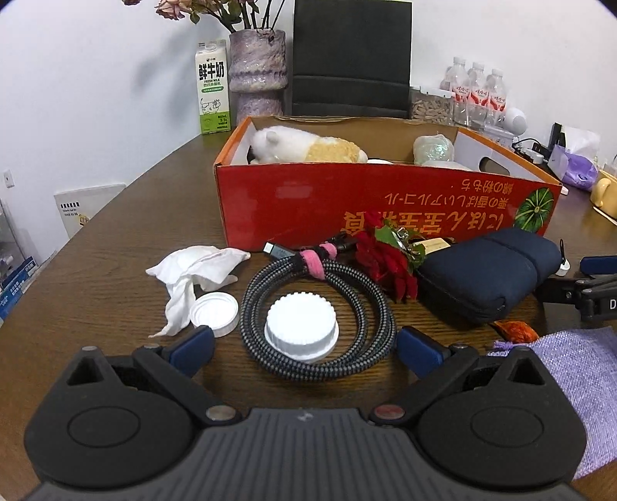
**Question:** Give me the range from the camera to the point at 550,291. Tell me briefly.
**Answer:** The range from the camera to the point at 550,291 is 16.4 cm.

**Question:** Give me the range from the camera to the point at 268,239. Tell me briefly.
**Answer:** The range from the camera to the point at 268,239 is 21.4 cm.

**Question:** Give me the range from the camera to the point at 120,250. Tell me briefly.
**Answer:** The range from the camera to the point at 120,250 is 23.2 cm.

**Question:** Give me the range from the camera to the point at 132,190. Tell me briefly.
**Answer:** The range from the camera to the point at 132,190 is 34.7 cm.

